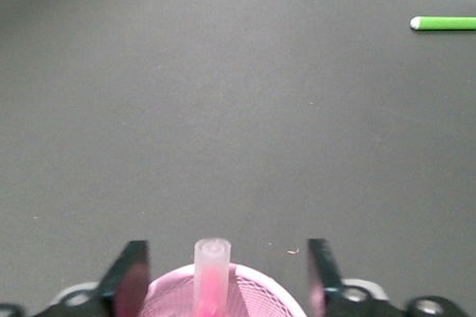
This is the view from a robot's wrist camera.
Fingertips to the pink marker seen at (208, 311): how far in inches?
1.0
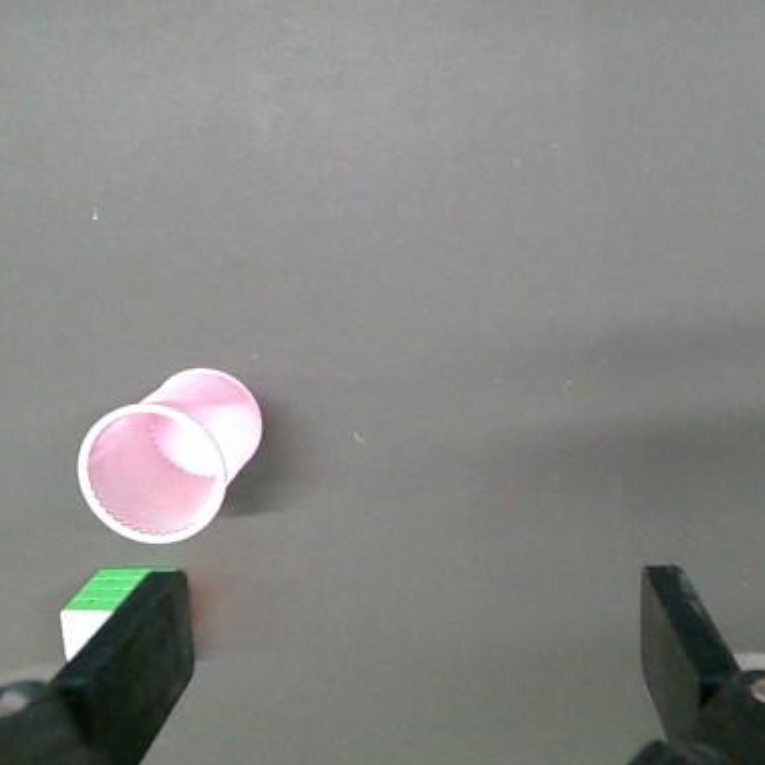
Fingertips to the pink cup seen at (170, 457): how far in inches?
17.5
